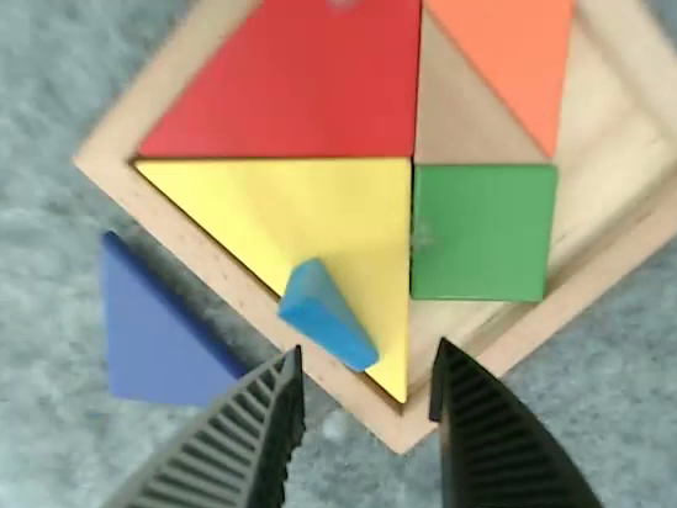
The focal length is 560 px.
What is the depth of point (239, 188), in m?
0.142
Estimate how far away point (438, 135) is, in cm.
13.7
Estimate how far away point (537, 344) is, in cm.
15.7
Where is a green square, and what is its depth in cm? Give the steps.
Location: (482, 231)
Edges: (412, 230), (550, 232)
Size in pixels = sqrt((550 - 412)^2 + (232 - 230)^2) = 138 px
True size ≈ 3.6 cm
Distance = focal length * true size / size in pixels = 560 * 3.6 / 138 = 14.6 cm
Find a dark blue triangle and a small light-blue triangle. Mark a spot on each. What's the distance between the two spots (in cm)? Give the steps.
Dark blue triangle: at (149, 332), depth ≈ 15.5 cm
Small light-blue triangle: at (326, 313), depth ≈ 13.6 cm
Offset in the image plane ≈ 5.0 cm
Depth offset = 15.5 - 13.6 = 1.9 cm
Total distance = sqrt(offset in the image plane^2 + depth offset^2) = sqrt(5.0^2 + 1.9^2) = 5.3 cm
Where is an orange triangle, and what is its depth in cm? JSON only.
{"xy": [507, 48], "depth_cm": 12.9}
